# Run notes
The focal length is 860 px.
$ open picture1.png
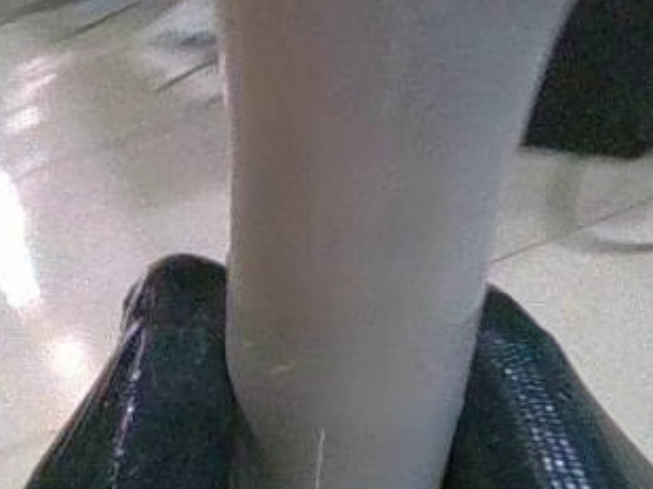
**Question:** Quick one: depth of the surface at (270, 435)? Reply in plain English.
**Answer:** The camera is separated from the surface at (270, 435) by 7.0 cm.

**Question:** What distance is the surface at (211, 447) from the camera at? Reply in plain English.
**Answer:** The distance from the camera to the surface at (211, 447) is 6.0 cm.

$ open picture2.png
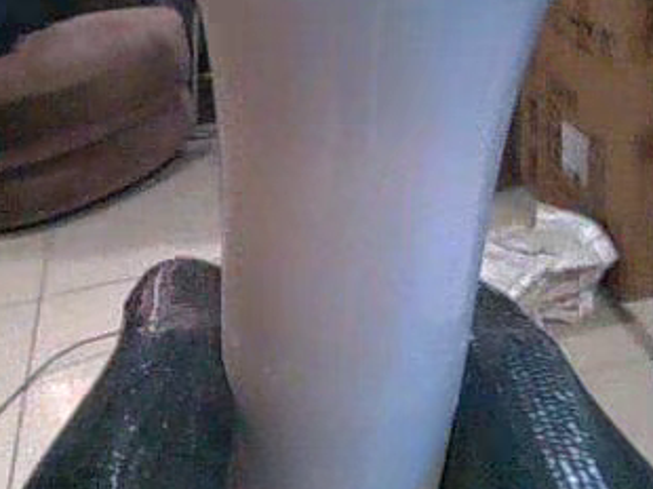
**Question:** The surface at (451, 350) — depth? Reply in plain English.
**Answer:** The z-distance from the camera to the surface at (451, 350) is 6.7 cm.

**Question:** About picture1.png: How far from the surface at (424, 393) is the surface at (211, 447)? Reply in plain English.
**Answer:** The estimated distance from the surface at (424, 393) to the surface at (211, 447) is 1.7 cm.

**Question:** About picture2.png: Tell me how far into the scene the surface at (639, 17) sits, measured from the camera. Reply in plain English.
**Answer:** Relative to the camera, the surface at (639, 17) sits at a depth of 108.6 cm.

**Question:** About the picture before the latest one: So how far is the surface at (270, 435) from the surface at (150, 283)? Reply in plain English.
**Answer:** distance from the surface at (270, 435) to the surface at (150, 283) is roughly 2.1 cm

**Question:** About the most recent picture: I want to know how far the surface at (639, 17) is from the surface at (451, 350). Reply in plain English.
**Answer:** Between the surface at (639, 17) and the surface at (451, 350), the distance is 112.2 cm.

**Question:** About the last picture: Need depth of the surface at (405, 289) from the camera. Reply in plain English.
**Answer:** The distance from the camera to the surface at (405, 289) is 6.1 cm.

